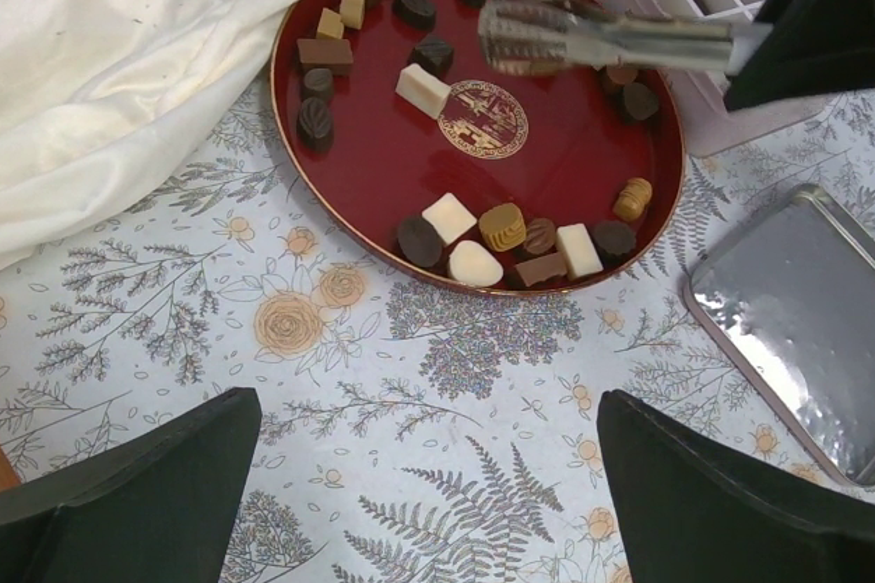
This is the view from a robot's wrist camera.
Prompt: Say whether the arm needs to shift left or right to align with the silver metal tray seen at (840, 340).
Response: right

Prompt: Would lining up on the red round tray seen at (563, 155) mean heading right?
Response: yes

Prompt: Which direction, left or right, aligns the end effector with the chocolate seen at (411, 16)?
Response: left

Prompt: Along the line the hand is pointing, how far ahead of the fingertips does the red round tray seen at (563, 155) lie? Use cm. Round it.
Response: approx. 30 centimetres

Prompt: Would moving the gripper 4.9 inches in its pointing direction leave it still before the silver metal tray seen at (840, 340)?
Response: yes

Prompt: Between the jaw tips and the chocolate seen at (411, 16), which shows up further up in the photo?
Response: the chocolate seen at (411, 16)

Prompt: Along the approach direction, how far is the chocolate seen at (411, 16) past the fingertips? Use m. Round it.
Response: approx. 0.39 metres

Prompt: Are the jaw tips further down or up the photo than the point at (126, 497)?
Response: up

